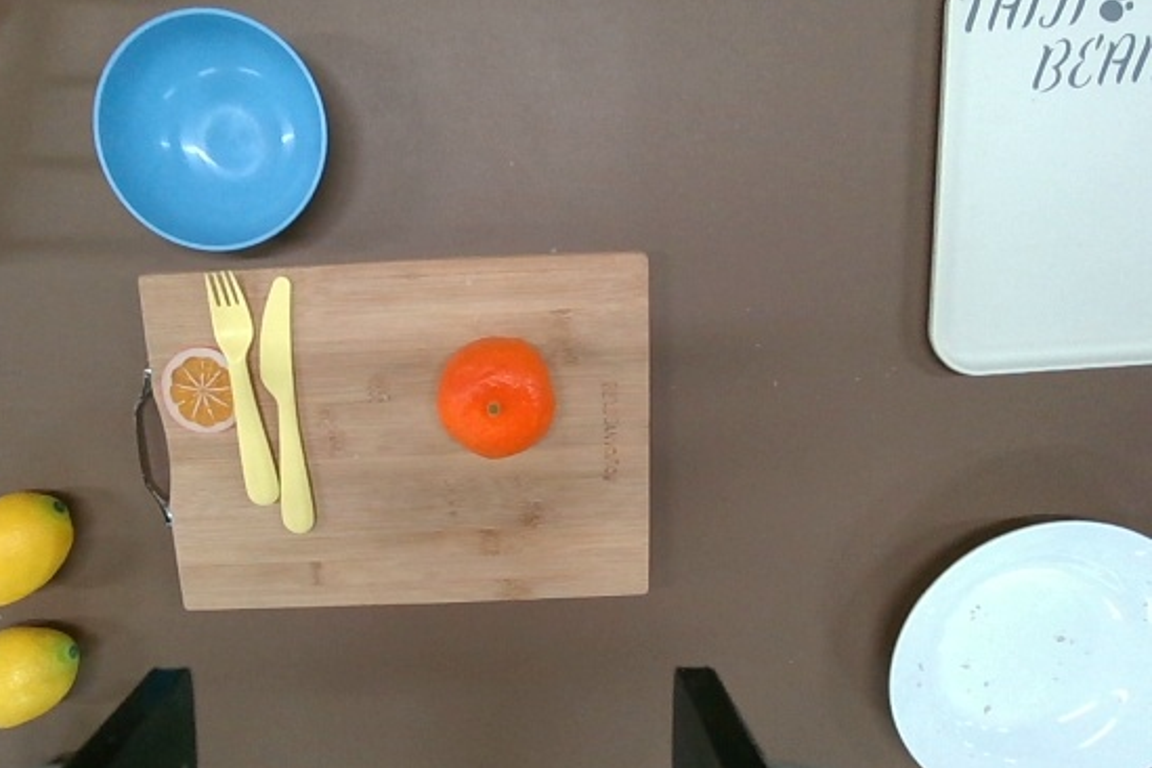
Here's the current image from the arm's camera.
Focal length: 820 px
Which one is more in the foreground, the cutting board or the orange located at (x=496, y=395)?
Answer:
orange
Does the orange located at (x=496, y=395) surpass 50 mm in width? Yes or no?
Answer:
yes
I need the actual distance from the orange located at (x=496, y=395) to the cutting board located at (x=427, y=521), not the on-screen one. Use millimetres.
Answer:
129
